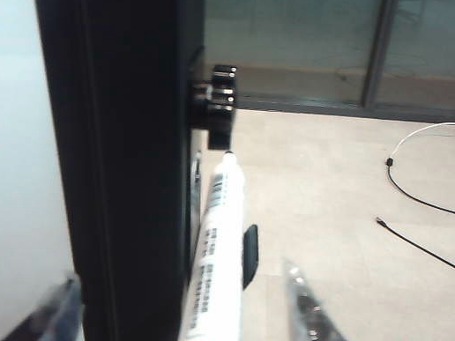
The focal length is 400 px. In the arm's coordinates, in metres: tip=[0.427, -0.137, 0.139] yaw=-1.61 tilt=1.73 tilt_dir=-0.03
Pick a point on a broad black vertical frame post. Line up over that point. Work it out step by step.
Broad black vertical frame post: pixel (119, 121)
Spot straight below the gripper: (182, 284)
Gap right in the picture: about -0.015 m
Gap up in the picture: about 0.006 m
Picture right, in the arm's axes = (cos(yaw), sin(yaw)) = (cos(-1.61), sin(-1.61)) = (-0.039, -0.999)
Picture up, in the arm's axes = (-sin(yaw), cos(yaw)) = (0.999, -0.039)
Move = gap right * picture right + gap up * picture up = -0.015 * (-0.039, -0.999) + 0.006 * (0.999, -0.039) = (0.007, 0.015) m
Target = tip + move = (0.427, -0.137) + (0.007, 0.015) = (0.434, -0.122) m
Length of the move = sqrt(0.007^2 + 0.015^2) = 0.017 m
Lined up before the move (within 0.02 m)? 0.017 < 0.02, so yes
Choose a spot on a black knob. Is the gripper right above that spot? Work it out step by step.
Black knob: pixel (215, 106)
Spot straight below the gripper: (182, 284)
Gap right in the picture: about 0.005 m
Gap up in the picture: about 0.013 m
Picture right, in the arm's axes = (cos(yaw), sin(yaw)) = (cos(-1.61), sin(-1.61)) = (-0.039, -0.999)
Picture up, in the arm's axes = (-sin(yaw), cos(yaw)) = (0.999, -0.039)
Move = gap right * picture right + gap up * picture up = 0.005 * (-0.039, -0.999) + 0.013 * (0.999, -0.039) = (0.013, -0.006) m
Target = tip + move = (0.427, -0.137) + (0.013, -0.006) = (0.440, -0.143) m
Length of the move = sqrt(0.013^2 + (-0.006)^2) = 0.014 m
Lined up (within 0.02 m)? 0.014 < 0.02, so yes
